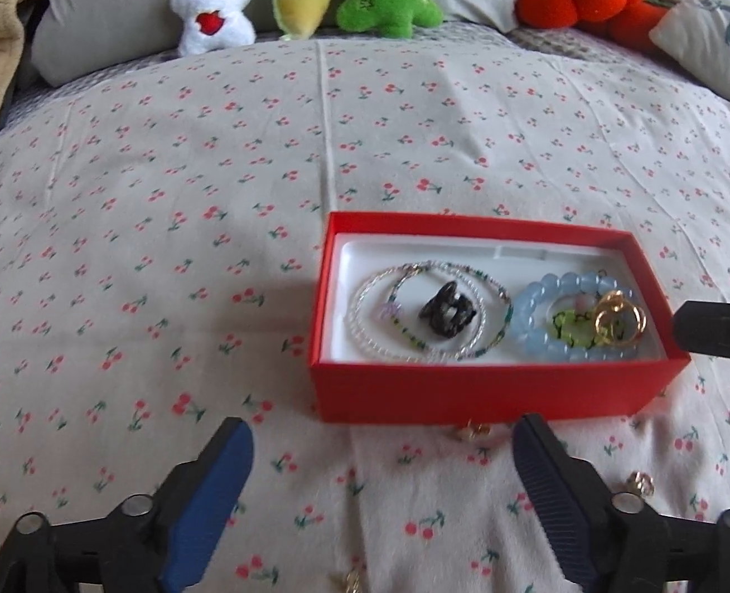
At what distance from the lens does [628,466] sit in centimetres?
17.2

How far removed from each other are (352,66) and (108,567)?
45.5cm

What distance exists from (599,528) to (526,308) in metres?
0.146

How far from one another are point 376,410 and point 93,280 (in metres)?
0.227

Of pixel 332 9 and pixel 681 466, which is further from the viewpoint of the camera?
pixel 332 9

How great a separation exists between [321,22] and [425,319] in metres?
0.580

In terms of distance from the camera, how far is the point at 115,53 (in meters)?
0.537

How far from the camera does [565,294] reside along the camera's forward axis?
200 millimetres

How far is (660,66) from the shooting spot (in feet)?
1.856

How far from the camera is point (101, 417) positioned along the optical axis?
0.613 ft

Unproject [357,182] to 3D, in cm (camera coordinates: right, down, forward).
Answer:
(-0.6, -8.7, 30.6)

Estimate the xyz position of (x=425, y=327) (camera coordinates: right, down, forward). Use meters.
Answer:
(0.029, 0.015, 0.193)

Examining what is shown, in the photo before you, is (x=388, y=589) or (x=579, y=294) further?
(x=579, y=294)

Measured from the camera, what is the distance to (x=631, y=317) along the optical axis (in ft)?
0.584

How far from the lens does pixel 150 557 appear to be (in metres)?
0.055

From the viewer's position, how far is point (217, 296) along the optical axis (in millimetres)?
241

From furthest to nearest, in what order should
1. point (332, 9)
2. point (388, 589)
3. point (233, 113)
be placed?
point (332, 9), point (233, 113), point (388, 589)

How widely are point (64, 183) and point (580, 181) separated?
1.704 ft

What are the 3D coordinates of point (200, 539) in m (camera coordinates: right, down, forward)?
(-0.035, 0.050, 0.070)

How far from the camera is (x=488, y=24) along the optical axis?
0.668 m

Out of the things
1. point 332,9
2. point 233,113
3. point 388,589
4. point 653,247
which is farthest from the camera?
point 332,9

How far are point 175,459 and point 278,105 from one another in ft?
1.086
